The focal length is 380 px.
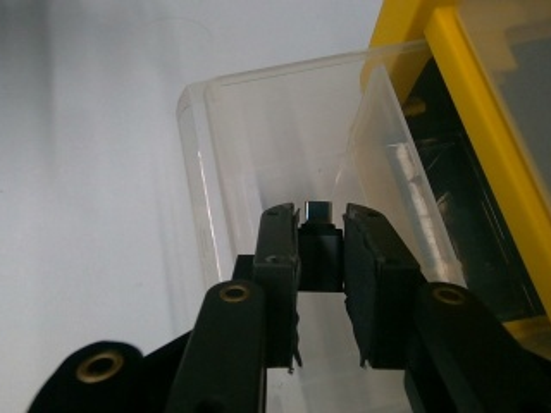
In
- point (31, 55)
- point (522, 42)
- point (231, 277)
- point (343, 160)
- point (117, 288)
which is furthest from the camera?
point (31, 55)

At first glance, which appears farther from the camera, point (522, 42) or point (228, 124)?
point (228, 124)

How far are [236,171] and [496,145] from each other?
0.512ft

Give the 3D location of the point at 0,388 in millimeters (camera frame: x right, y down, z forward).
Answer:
(-145, 96, 199)

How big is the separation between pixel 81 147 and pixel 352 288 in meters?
0.220

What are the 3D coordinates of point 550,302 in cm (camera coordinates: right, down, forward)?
(7.8, 2.7, 10.4)

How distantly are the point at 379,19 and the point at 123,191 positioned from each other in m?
0.174

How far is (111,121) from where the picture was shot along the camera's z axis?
25.2cm

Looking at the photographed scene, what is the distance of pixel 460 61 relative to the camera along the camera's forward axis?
0.122 meters

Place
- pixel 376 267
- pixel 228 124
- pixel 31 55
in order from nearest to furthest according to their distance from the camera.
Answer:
pixel 376 267 → pixel 228 124 → pixel 31 55

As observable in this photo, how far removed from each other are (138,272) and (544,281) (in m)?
0.194

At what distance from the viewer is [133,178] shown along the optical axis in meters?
0.238

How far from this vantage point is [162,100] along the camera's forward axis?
0.842 ft

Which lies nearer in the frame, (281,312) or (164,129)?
(281,312)

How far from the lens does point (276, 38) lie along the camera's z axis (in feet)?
0.899

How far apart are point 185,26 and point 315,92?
0.562 ft

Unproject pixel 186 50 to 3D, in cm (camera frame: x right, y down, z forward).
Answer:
(-6.4, -11.3, 27.1)

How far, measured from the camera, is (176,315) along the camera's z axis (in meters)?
0.211

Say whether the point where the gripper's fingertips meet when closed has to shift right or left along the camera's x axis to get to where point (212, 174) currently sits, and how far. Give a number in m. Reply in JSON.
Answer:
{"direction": "left", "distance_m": 0.031}

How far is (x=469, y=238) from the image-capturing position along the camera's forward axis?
204 millimetres

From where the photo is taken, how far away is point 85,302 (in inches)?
8.40

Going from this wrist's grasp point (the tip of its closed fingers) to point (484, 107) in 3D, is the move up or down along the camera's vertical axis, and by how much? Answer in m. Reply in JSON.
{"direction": "up", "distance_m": 0.038}

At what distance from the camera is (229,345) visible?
0.057 m

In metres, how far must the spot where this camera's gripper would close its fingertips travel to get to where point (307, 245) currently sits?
0.013

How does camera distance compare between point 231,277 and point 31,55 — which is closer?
point 231,277

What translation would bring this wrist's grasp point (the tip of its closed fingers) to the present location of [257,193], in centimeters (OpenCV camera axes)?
(-2.2, -1.5, 12.2)

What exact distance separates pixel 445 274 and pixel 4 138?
273 mm
